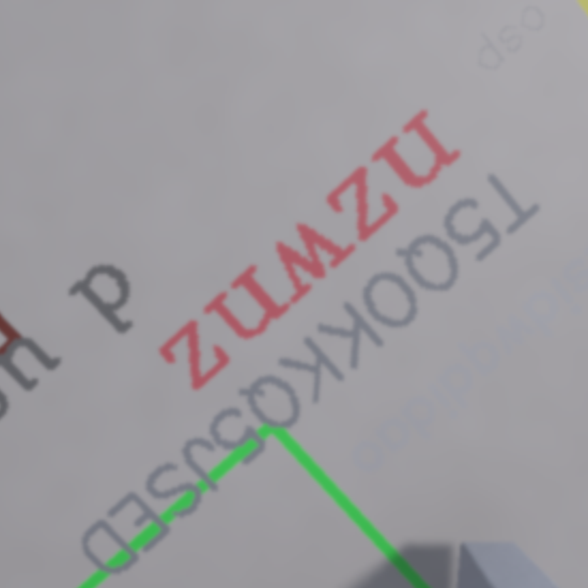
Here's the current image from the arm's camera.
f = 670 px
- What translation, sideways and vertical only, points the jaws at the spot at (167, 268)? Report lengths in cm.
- left by 0.3 centimetres and up by 5.1 centimetres
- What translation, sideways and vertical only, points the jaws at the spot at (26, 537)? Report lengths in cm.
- left by 3.0 centimetres and up by 0.2 centimetres
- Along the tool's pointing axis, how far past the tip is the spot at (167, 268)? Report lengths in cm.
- 1.3 centimetres
